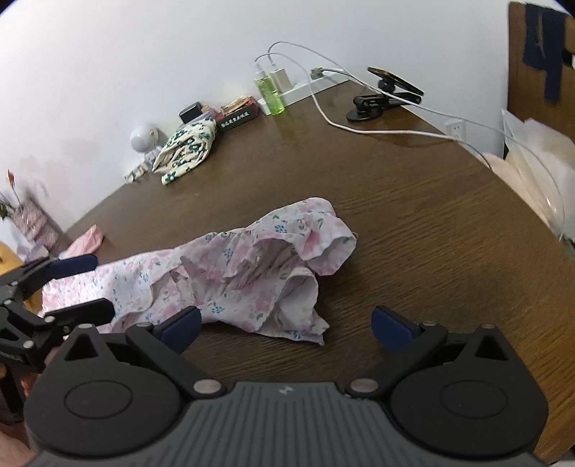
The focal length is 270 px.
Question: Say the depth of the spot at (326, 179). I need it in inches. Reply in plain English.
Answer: Looks like 11.6 in.

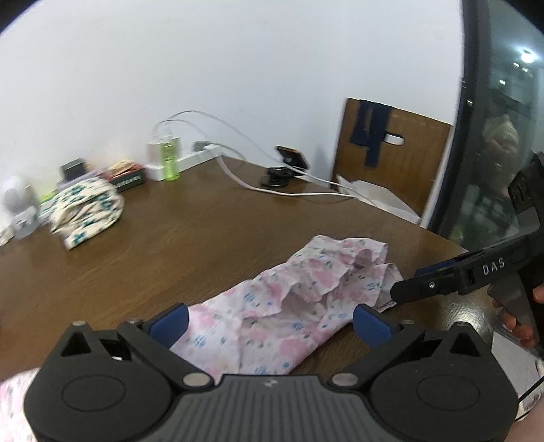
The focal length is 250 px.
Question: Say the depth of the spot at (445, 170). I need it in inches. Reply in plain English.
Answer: Looks like 34.1 in.

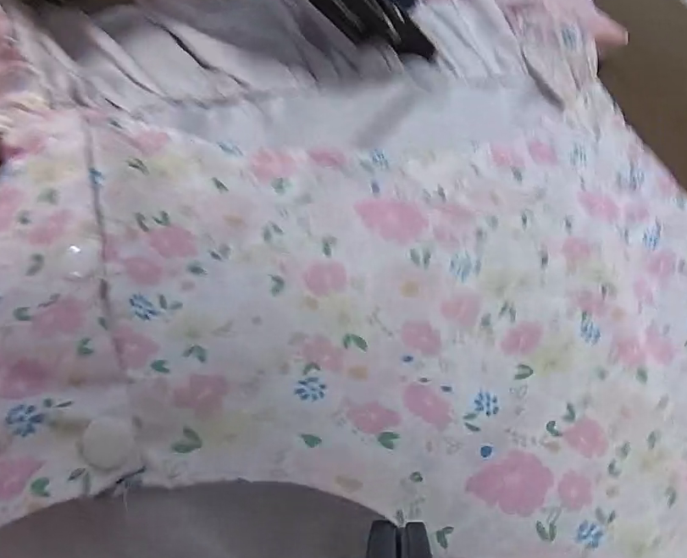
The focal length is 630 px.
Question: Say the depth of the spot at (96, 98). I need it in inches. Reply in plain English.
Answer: Looks like 10.8 in.

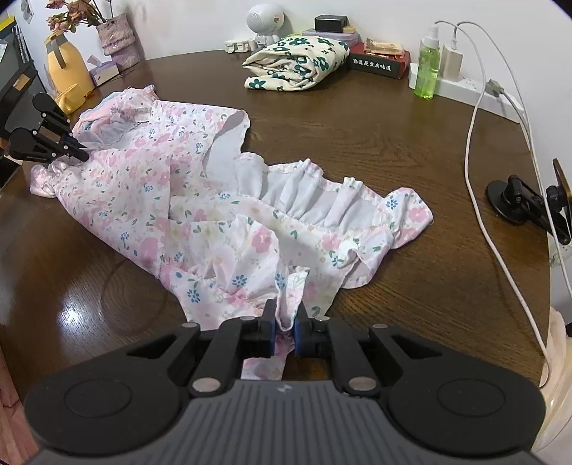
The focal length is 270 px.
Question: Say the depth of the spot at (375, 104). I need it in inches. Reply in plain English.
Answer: Looks like 12.9 in.

